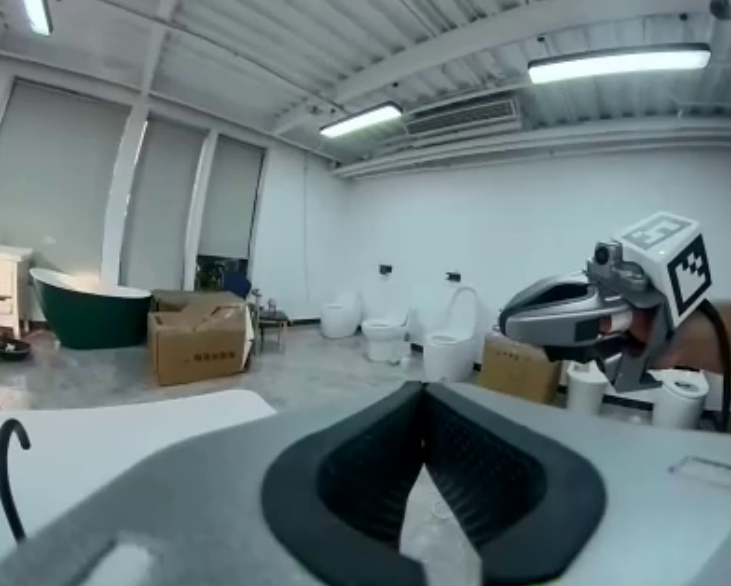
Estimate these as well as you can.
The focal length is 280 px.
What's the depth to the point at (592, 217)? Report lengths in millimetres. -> The camera is 2246mm from the point at (592, 217).
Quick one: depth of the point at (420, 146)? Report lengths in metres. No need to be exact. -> 3.22m from the camera.
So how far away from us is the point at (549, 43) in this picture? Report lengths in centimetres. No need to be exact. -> Roughly 129cm.
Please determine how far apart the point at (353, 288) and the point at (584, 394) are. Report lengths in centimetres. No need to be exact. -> Just about 365cm.
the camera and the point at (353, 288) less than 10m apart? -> Yep.
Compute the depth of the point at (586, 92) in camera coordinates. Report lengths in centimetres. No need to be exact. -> The depth is 168cm.
